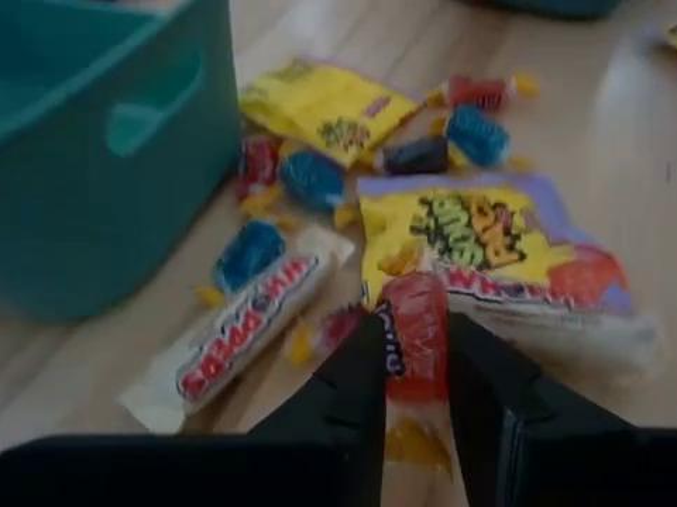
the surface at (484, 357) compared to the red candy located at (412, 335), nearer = the surface at (484, 357)
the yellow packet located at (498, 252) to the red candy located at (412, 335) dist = 6.1 centimeters
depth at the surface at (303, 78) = 23.4 centimeters
